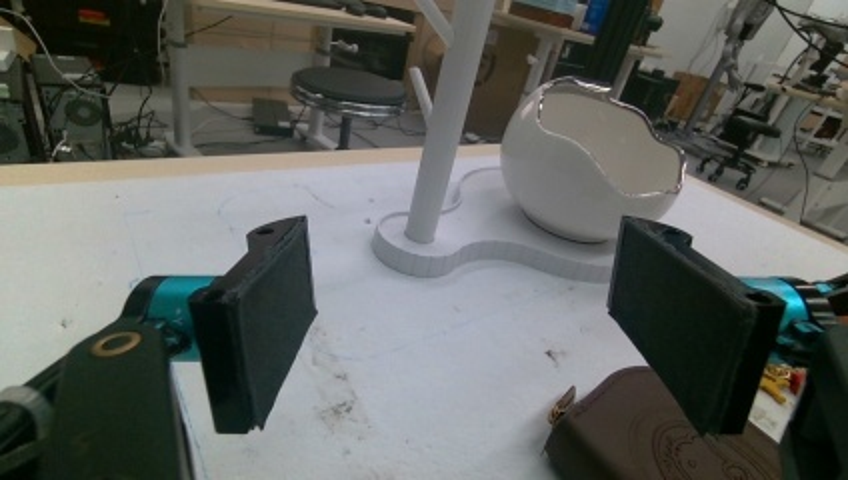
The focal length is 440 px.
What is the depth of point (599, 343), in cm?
26.0
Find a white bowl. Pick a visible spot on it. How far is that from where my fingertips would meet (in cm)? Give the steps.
Where the fingertips would meet: at (461, 268), depth ≈ 11.4 cm
White bowl: at (593, 171), depth ≈ 27.9 cm
Ahead = object depth − fingertip depth = 27.9 − 11.4 = 16.5 cm
Right of the fingertips ≈ 9.9 cm
Down from the fingertips ≈ -5.2 cm
Distance = √(ahead² + right² + down²) = √(16.5² + 9.9² + (-5.2)²) = 19.9 cm
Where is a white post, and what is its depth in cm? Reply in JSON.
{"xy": [469, 25], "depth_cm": 22.5}
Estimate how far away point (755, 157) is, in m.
3.232
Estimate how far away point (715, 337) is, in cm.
7.3
